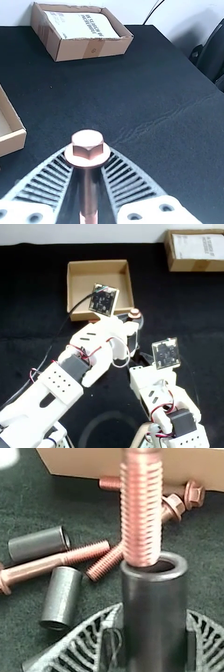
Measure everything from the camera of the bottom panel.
In terms of distance to the camera, between the point at (215, 476) and the point at (221, 671) the larger belongs to the point at (215, 476).
The estimated depth of the upright sleeve at (156, 627) from the camera is 11.3cm.
The point at (111, 596) sits 24.0cm from the camera.
